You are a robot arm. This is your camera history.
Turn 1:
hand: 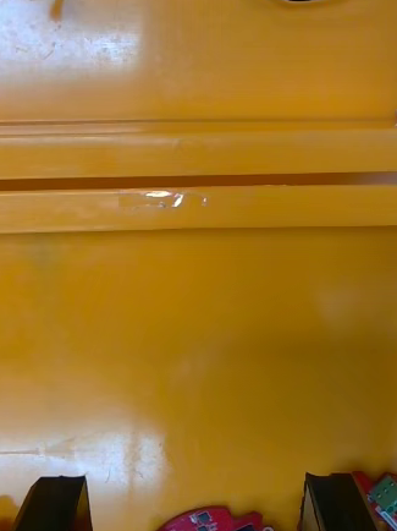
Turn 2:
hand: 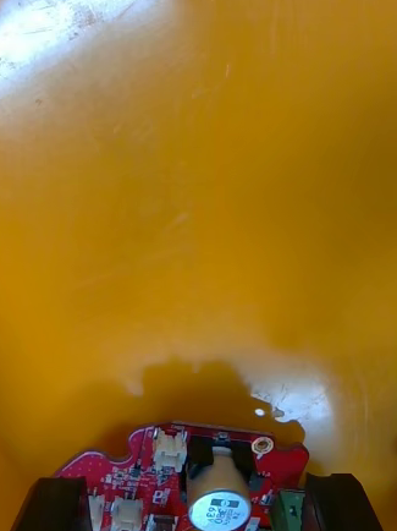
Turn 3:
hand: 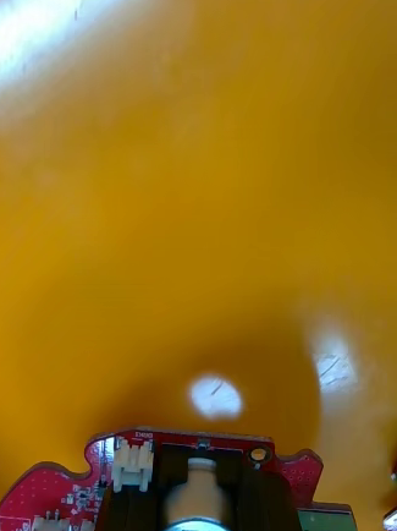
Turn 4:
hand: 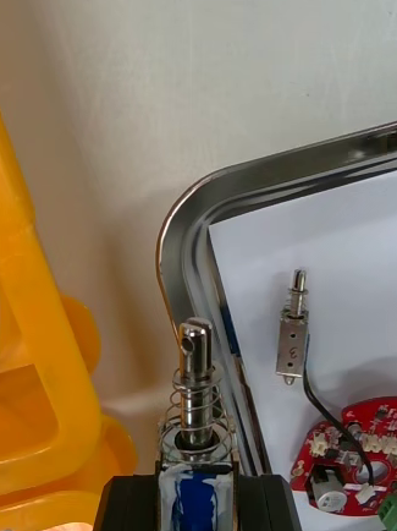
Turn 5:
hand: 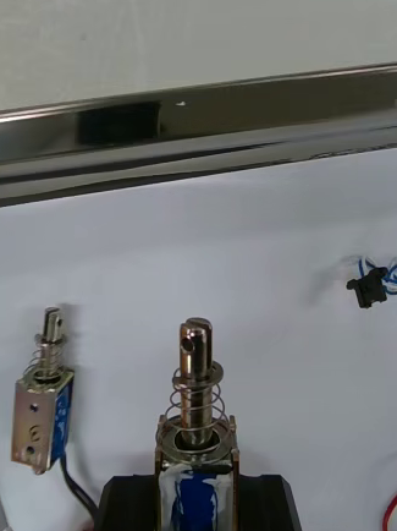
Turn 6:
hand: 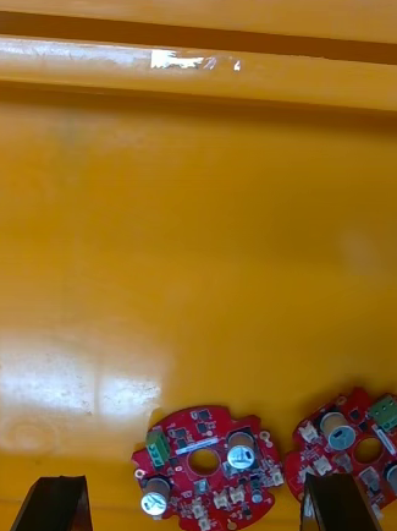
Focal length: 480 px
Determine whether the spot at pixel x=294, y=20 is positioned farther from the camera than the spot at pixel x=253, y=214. no
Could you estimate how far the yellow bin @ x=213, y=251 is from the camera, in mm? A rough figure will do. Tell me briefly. 258 millimeters or so.
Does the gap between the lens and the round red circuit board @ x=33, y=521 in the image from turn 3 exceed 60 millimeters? yes
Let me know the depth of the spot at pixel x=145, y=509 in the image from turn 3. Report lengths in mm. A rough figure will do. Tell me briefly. About 93 millimeters.
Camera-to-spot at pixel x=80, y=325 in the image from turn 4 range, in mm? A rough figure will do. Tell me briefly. 228 millimeters.
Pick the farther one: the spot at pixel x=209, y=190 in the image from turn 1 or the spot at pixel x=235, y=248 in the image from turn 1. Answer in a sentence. The spot at pixel x=235, y=248 in the image from turn 1 lies farther out.
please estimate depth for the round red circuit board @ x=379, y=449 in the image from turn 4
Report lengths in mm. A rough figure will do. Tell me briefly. It's about 251 millimeters away.
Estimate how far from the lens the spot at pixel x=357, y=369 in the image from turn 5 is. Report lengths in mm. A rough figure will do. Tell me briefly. Somewhere near 182 millimeters.
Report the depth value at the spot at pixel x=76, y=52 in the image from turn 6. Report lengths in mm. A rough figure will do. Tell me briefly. Estimated at 167 millimeters.
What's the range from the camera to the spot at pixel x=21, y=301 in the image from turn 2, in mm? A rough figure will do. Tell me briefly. Looks like 130 millimeters.
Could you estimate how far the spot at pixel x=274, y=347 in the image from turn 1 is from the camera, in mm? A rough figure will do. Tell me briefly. I'd say 257 millimeters.
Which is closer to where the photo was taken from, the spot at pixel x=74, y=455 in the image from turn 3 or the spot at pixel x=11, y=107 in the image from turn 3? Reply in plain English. The spot at pixel x=11, y=107 in the image from turn 3, I think.
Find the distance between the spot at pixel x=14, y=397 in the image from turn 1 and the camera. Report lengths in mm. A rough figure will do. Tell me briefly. That's 259 millimeters.
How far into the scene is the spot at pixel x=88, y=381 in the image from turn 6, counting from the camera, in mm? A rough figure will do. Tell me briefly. I'd say 290 millimeters.
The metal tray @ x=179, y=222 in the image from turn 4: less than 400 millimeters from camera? yes
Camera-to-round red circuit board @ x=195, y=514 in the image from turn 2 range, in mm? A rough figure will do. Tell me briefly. Its depth is about 119 millimeters.
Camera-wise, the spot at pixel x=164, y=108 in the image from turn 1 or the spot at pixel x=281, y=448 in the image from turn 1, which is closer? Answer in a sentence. The spot at pixel x=164, y=108 in the image from turn 1 is closer.
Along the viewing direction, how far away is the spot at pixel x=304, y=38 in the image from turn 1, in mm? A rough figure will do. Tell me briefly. 218 millimeters from the camera.
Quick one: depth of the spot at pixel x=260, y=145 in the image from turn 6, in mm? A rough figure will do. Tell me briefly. Its depth is about 237 millimeters.
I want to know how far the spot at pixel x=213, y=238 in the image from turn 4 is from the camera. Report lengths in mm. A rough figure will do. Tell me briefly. Its depth is about 226 millimeters.
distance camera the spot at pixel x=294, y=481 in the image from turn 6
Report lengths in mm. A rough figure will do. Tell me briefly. It's about 294 millimeters away.
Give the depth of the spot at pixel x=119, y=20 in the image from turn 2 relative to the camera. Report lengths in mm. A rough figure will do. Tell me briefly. 105 millimeters, roughly.
